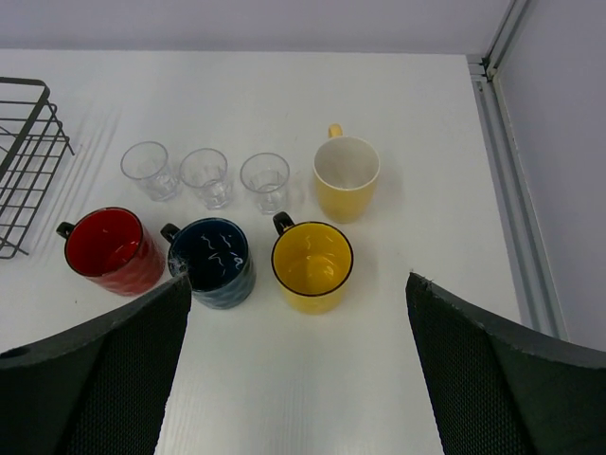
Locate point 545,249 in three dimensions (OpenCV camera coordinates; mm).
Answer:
(336, 29, 504)

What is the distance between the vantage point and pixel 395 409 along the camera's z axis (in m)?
0.402

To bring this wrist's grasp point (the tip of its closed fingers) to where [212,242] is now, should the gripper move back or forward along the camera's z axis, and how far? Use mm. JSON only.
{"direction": "forward", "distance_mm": 299}

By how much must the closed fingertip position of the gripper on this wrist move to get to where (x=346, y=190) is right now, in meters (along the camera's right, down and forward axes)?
(0.052, -0.064, 0.270)

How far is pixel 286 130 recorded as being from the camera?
0.595 m

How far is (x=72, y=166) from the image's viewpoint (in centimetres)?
57.7

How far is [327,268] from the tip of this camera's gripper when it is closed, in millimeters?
330

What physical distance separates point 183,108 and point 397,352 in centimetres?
50.6

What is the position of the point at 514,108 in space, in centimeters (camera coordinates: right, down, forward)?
(36.0, -20.2, 61.9)

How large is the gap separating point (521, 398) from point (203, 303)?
0.412 metres

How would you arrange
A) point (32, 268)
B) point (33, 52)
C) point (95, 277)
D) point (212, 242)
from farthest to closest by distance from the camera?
1. point (33, 52)
2. point (32, 268)
3. point (212, 242)
4. point (95, 277)

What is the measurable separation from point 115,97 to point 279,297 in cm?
47.2

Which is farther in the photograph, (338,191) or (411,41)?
(411,41)

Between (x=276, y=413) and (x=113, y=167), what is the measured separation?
1.422 feet

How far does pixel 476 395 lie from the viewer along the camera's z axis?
88mm

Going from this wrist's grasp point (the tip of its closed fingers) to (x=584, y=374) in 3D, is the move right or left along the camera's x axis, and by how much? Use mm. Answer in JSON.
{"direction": "right", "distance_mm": 44}

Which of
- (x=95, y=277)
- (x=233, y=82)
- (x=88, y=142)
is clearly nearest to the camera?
(x=95, y=277)

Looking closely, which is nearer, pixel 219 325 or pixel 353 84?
pixel 219 325

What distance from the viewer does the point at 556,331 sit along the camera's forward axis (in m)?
0.449

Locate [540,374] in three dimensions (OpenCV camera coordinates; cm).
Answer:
(4.2, 2.6, 6.5)

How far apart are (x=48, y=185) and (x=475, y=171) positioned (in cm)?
64.2

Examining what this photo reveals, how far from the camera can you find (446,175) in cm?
54.3

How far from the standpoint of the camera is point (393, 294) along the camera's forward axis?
18.22 inches

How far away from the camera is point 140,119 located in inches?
24.31

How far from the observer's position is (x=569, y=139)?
0.476 m

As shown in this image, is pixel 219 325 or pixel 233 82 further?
pixel 233 82

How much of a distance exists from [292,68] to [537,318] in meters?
0.544
